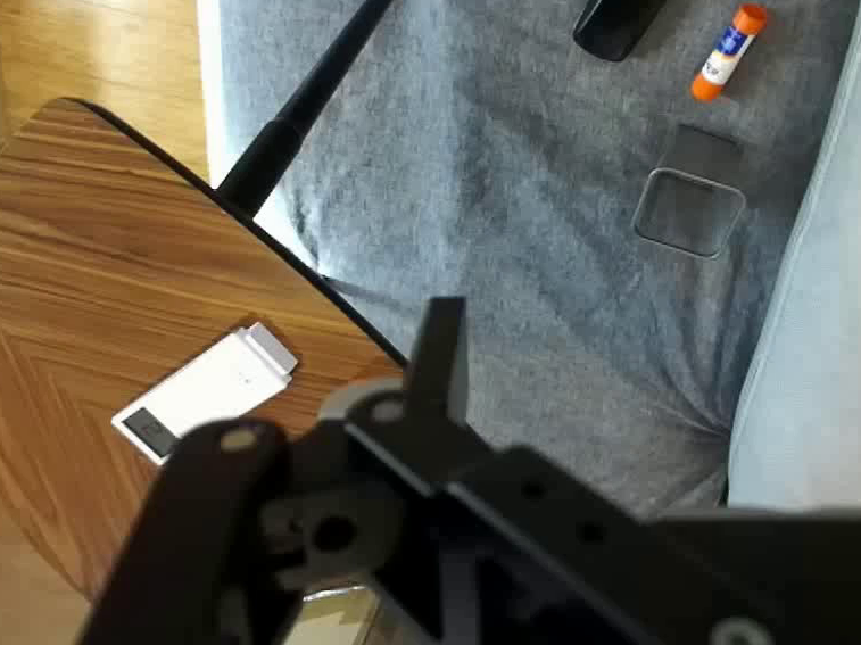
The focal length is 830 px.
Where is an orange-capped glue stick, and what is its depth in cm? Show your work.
Pixel: (750, 21)
Opposite edges: (700, 99), (759, 4)
Size in pixels = √((759 - 700)² + (99 - 4)²) = 112 px
Physical size ≈ 10.5 cm
Distance from the camera = focal length · physical size / size in pixels = 830 · 10.5 / 112 = 77.8 cm
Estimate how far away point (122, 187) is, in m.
0.47
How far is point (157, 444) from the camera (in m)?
0.53
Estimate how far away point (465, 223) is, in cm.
98.7
